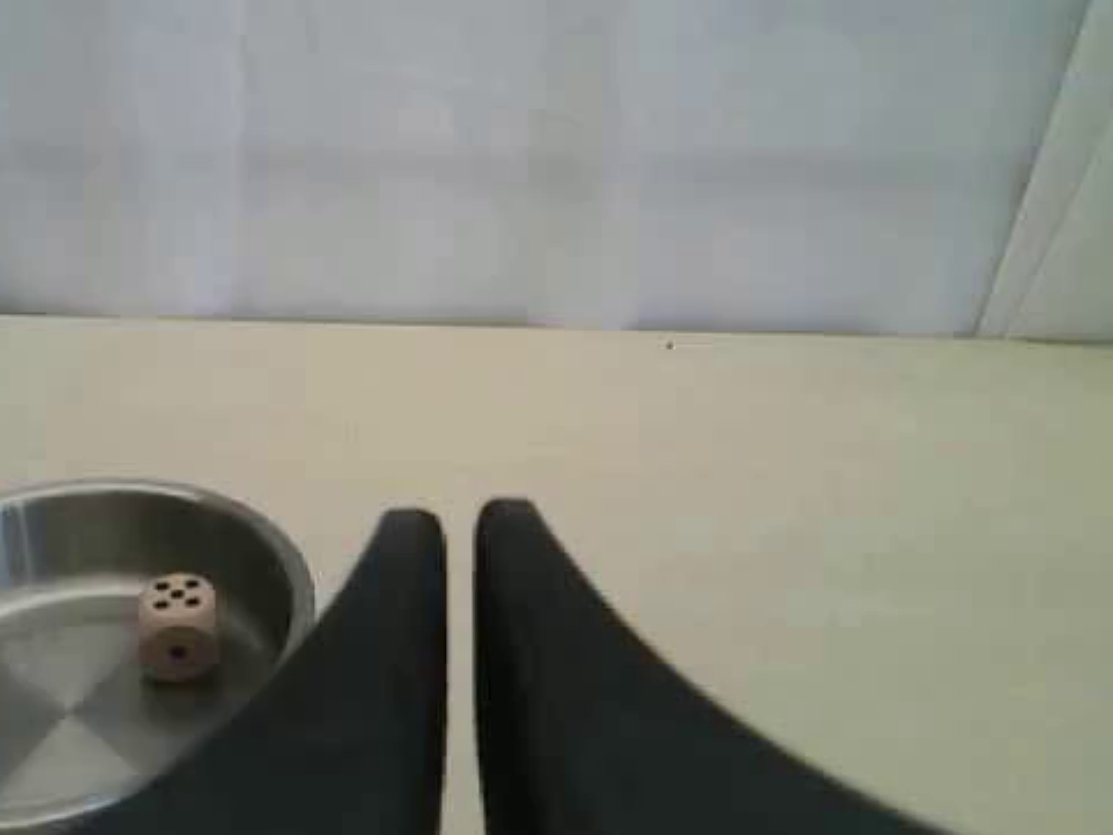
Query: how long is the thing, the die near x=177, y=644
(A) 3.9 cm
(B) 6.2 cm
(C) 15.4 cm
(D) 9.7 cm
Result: A
